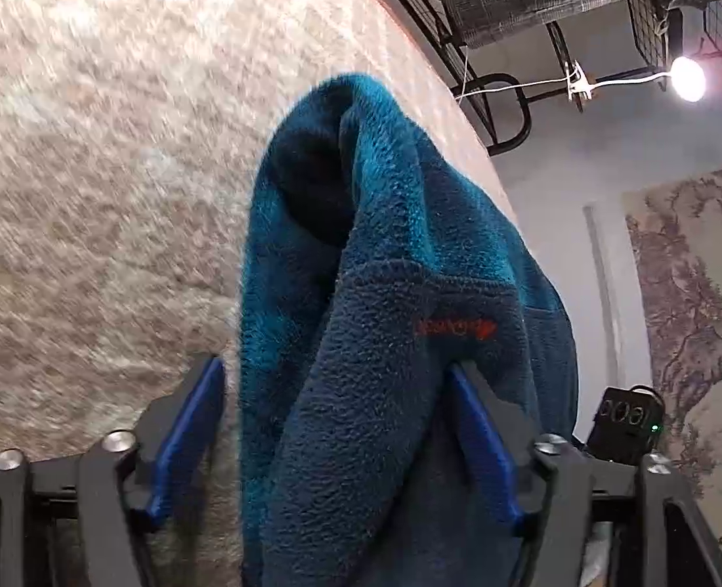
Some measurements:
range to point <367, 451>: 0.088m
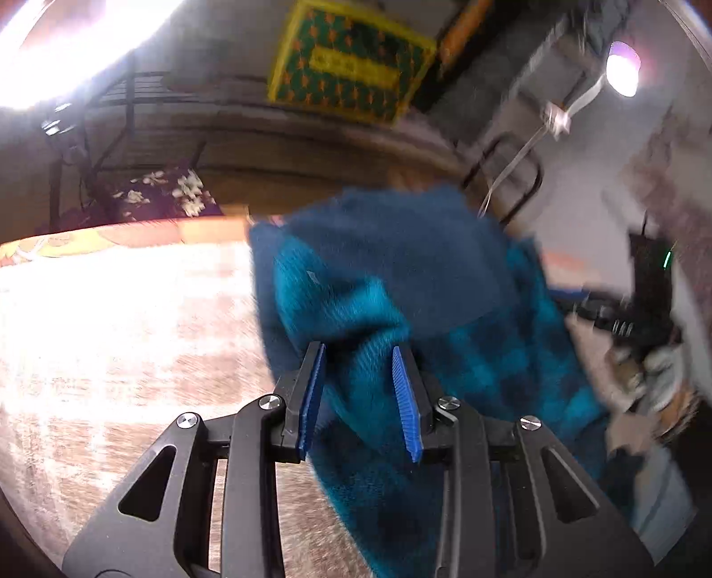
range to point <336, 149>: 0.921m
